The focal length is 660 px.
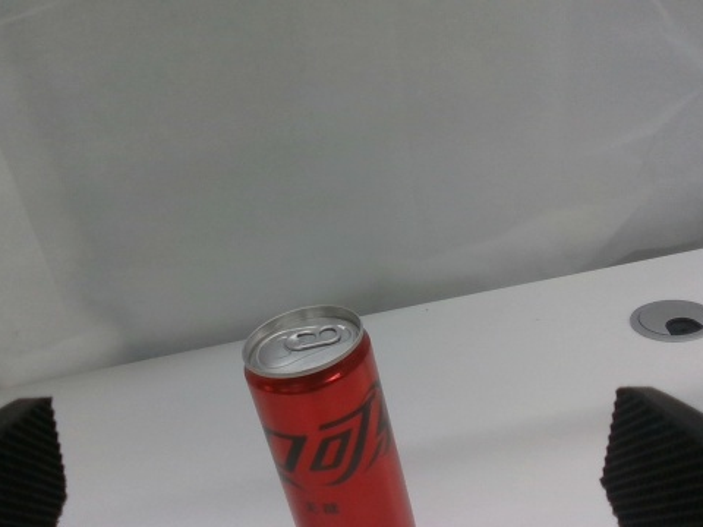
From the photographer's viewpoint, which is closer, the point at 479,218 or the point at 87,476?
the point at 87,476

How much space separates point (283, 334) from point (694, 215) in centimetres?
50.3

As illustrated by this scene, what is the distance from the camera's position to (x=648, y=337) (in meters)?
0.492

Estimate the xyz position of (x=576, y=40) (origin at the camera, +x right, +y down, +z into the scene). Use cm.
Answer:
(18.2, -18.2, 55.8)

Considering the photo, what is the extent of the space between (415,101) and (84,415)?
38.5cm

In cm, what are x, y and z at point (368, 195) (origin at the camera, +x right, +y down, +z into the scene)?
(1.5, -6.0, 58.8)

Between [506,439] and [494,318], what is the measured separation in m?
0.156

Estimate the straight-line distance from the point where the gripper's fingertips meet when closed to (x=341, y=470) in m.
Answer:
0.161

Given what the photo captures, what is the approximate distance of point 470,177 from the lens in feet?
1.944

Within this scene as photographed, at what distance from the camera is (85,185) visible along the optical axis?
0.557 metres

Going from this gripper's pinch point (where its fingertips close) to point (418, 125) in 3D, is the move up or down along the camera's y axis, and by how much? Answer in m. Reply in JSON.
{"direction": "up", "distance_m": 0.150}

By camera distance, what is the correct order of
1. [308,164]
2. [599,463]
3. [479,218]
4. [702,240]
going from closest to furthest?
1. [599,463]
2. [308,164]
3. [479,218]
4. [702,240]

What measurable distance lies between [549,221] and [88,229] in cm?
41.7

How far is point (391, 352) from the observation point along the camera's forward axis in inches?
21.38

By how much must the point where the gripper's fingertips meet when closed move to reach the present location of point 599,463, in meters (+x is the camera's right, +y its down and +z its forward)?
(0.141, 0.081, 0.268)

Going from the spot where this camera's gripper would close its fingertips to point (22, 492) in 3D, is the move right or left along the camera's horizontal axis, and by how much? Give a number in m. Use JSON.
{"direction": "left", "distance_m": 0.051}

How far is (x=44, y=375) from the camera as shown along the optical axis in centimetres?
62.9

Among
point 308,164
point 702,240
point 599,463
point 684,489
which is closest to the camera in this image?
point 684,489

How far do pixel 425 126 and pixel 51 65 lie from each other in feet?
1.010

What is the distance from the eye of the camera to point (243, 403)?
52.1 cm

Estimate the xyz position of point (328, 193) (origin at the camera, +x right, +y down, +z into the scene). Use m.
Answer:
(-0.020, -0.061, 0.583)

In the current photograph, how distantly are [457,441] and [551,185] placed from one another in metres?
0.279

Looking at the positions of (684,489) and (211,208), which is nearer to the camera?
(684,489)

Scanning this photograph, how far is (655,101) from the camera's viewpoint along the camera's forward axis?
1.937 ft

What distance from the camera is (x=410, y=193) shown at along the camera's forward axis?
0.591 metres

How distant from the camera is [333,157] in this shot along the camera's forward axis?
0.569 m
